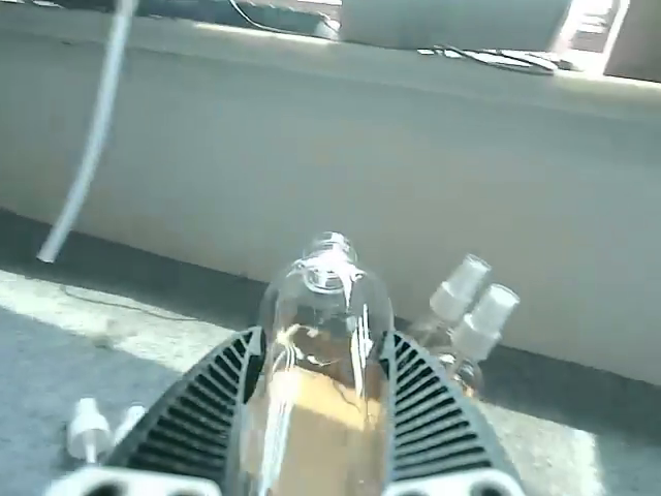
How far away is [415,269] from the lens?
48.2 centimetres

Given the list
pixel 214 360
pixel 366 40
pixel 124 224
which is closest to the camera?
pixel 214 360

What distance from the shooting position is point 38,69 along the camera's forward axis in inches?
21.54

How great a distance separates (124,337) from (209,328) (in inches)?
2.84

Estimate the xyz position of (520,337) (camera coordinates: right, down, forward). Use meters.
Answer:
(0.180, 0.090, 0.473)

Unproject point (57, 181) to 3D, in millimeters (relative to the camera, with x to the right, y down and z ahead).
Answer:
(-361, -86, 592)

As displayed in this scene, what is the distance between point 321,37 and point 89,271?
35.0cm

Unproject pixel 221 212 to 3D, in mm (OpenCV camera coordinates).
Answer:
(-138, -42, 532)

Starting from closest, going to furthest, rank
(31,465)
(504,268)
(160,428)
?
(160,428), (31,465), (504,268)

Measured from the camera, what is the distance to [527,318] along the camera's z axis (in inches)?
18.26

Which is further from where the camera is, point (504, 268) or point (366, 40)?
point (504, 268)

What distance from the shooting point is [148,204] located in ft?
1.837

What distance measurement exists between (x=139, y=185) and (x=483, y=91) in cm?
40.1

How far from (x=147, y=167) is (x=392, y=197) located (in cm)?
29.3

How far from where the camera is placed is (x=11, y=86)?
0.570 metres

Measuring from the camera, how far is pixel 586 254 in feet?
1.400

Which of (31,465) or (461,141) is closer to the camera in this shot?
(31,465)

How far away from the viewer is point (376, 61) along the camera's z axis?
15.54 inches

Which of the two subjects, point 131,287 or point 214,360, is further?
point 131,287

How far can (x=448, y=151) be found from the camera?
0.433 metres

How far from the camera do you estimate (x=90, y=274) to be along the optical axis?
0.510 meters

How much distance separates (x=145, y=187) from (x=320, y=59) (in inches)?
10.81

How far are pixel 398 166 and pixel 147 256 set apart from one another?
32.5 cm
